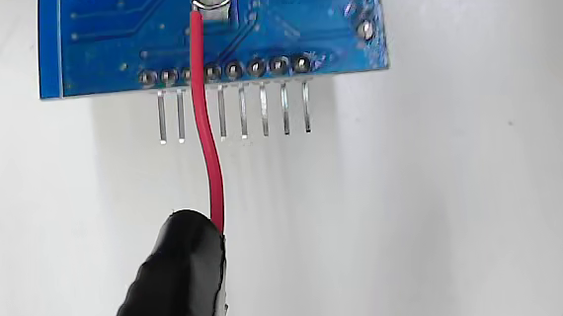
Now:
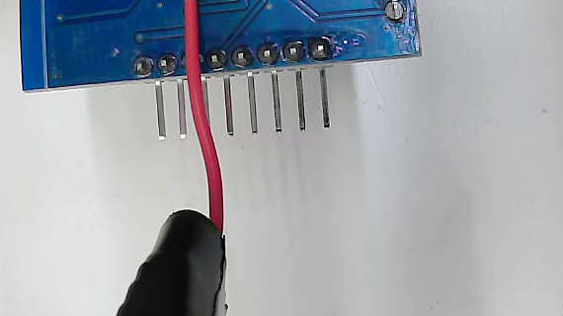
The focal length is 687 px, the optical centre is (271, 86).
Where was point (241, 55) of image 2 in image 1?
[233, 69]
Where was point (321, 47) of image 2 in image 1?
[302, 62]
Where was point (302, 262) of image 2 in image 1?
[286, 262]
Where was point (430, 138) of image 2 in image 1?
[402, 150]
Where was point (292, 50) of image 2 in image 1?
[277, 64]
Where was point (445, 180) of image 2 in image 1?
[417, 187]
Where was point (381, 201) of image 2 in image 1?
[358, 207]
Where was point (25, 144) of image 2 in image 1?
[32, 154]
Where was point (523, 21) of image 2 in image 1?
[490, 42]
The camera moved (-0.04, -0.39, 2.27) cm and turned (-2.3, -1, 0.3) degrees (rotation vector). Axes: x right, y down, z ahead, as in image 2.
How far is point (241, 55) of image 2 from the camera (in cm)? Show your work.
Same point in image 1: (233, 69)
Lens distortion: small
With the camera's turn undone = (233, 69) rotated by (2.3, 1, -0.3) degrees = (245, 42)
Parallax in y = 42 - 55 = -13 px
Pixels from centre = 42 - 86 = -44 px
Depth = (focal length * move down - pixels from centre * move ahead) / parallax = (687 * (-0.39) - (-44) * 2.27) / (-13) = (-267.93 - (-99.88)) / (-13) = -168.05 / (-13) = 12.9 cm
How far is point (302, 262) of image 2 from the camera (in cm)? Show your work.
Same point in image 1: (286, 262)
Lens distortion: too large to triangulate
Estimated depth ~ 21.4 cm
